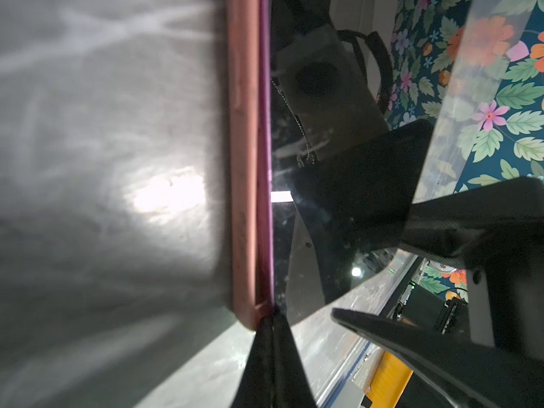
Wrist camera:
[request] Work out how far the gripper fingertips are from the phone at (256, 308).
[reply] 15 millimetres.
